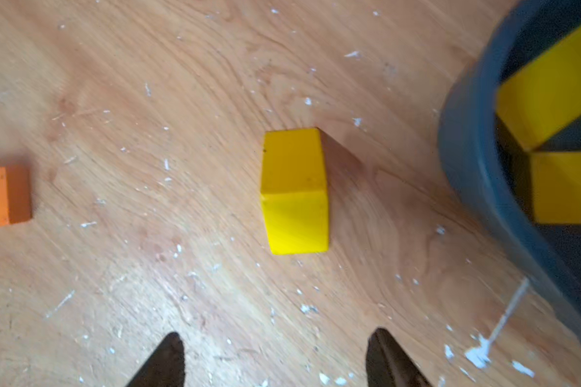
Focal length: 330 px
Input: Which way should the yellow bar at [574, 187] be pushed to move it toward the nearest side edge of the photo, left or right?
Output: right
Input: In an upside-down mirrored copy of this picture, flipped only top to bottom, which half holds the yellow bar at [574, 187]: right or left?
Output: right
